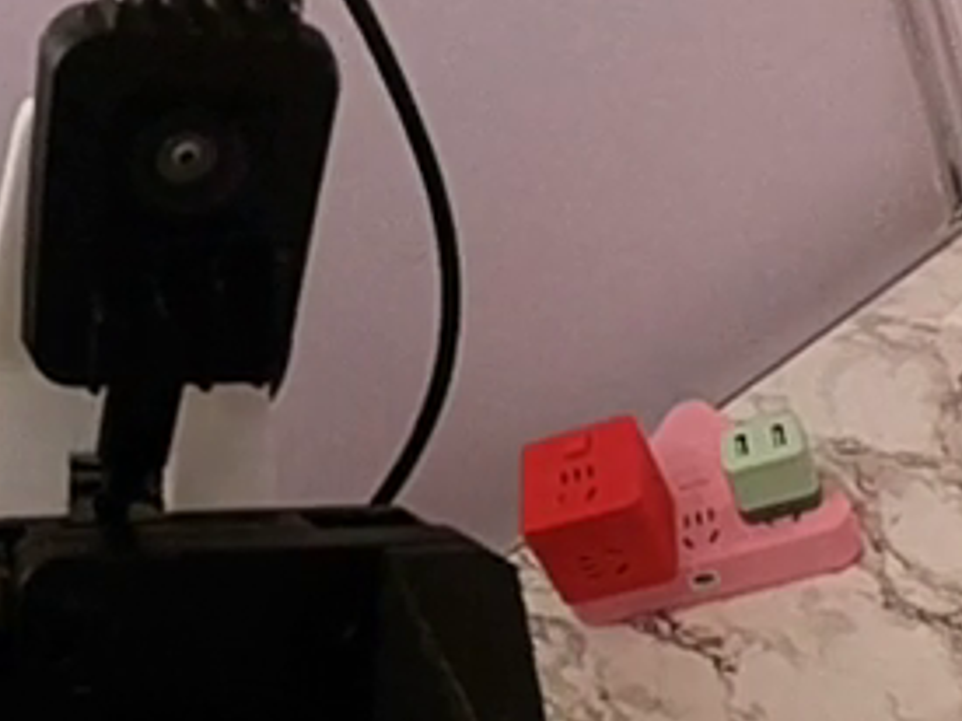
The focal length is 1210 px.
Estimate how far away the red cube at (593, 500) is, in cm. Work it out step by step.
Physical span ~ 8.0 cm
Edge pixels: (573, 431), (621, 592)
Apparent span = sqrt((621 - 573)**2 + (592 - 431)**2) = 168 px
Depth = focal length * physical span / apparent span = 1210 * 8.0 / 168 = 57.6 cm
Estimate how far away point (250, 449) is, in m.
0.180
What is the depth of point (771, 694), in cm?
51.0
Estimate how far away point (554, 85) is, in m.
0.700
